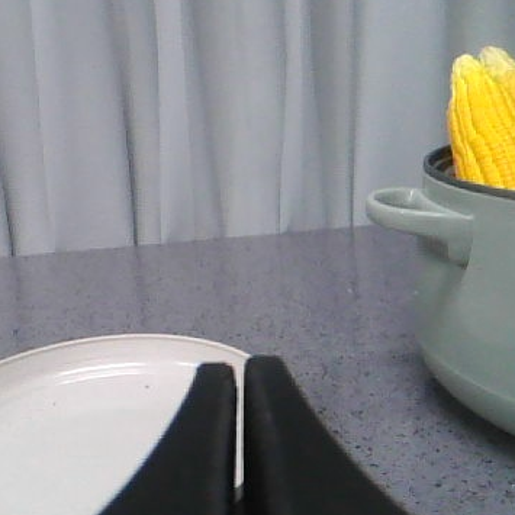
Can you tell me whether moving the gripper 10 cm forward would leave its fingertips short of the white plate at [2, 464]? Answer yes or no.
Answer: Yes.
In the image, which vertical direction moves the gripper toward the white plate at [2, 464]?
Answer: Down.
With the gripper held fixed, is a leftward move what the white plate at [2, 464] needs to line up with it? Answer yes or no.
Answer: No.
